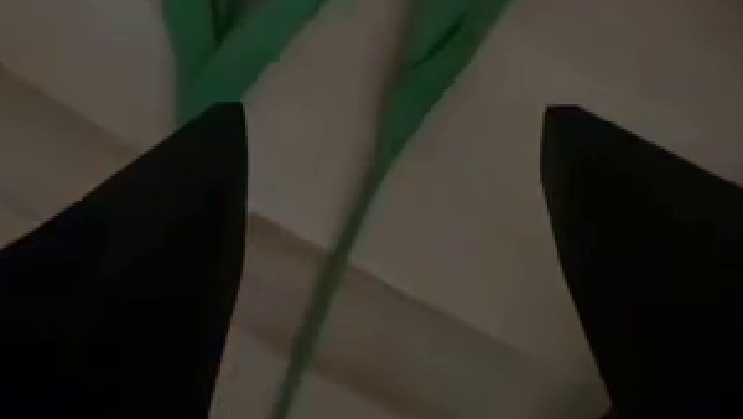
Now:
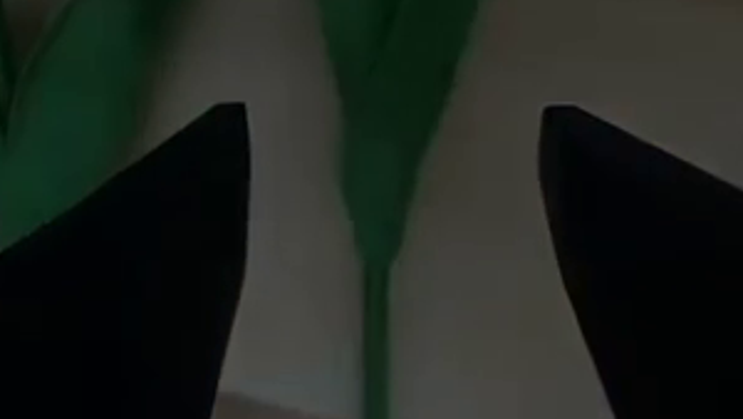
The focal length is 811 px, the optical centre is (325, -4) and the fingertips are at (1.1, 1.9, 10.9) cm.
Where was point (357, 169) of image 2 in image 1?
[388, 105]
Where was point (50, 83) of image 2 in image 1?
[254, 21]
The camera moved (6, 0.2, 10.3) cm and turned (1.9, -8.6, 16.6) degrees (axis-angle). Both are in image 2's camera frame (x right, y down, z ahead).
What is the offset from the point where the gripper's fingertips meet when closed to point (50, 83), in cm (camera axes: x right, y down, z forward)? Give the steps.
Same point in image 1: (254, 21)
Lens distortion: small
With the camera's turn undone = (254, 21) rotated by (-1.9, 8.6, -16.6) degrees = (388, 49)
Disparity in x = 388 - 50 = 338 px
Pixels from centre = 388 - 325 = 63 px
Depth = (focal length * move right - pixels from centre * move ahead) / disparity = (811 * 6 - 63 * 10.3) / 338 = (4866 - 648.9) / 338 = 4217.1 / 338 = 12.5 cm
Right of the camera = (x - centre x) * depth / focal length = (50 - 325) * 12.5 / 811 = -4.2 cm
Down from the camera = (y - centre y) * depth / focal length = (83 - (-4)) * 12.5 / 811 = 1.3 cm
From the fingertips = (right, down, depth) - fingertips = (-4.2, 1.3, 12.5) - (1.1, 1.9, 10.9) = (-5.3, -0.6, 1.6) cm
Is that point where the fingertips would close? no
